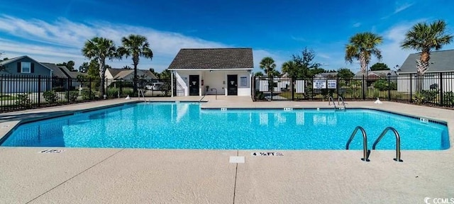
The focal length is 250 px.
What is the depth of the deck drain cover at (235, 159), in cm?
424.2
